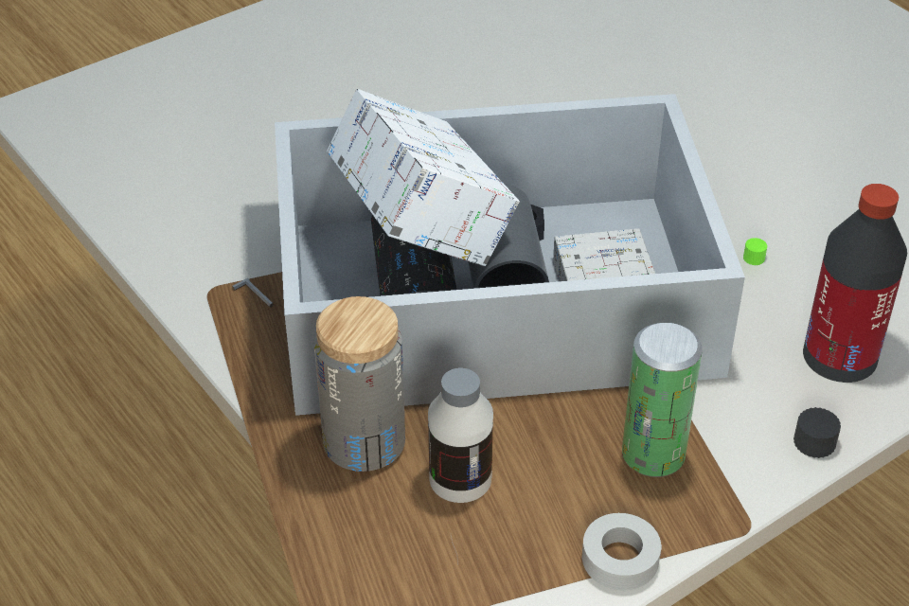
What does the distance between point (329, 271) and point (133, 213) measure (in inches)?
8.60

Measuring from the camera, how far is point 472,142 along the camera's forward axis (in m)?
1.436

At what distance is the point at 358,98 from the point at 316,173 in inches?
4.42

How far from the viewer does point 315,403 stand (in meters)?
1.297

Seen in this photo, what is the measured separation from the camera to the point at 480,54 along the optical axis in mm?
1702

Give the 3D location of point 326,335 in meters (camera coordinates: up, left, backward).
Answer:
(-0.025, 0.099, -1.171)

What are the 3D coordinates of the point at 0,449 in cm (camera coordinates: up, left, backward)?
(-22.1, 68.6, -229.0)

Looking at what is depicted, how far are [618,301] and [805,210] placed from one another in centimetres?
33.8

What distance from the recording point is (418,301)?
1232 mm

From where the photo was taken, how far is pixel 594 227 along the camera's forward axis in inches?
58.21

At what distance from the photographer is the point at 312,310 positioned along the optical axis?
4.020 feet

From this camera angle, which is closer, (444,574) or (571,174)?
(444,574)

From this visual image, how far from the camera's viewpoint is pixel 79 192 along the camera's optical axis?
1.525 m

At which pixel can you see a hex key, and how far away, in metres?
(254,290), 1.413 metres

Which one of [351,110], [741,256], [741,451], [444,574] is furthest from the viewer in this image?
[741,256]

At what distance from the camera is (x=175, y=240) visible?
147.1cm

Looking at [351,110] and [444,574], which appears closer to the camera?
[444,574]

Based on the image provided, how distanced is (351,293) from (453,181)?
212 mm

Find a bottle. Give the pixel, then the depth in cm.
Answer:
(460,438), 118.0 cm
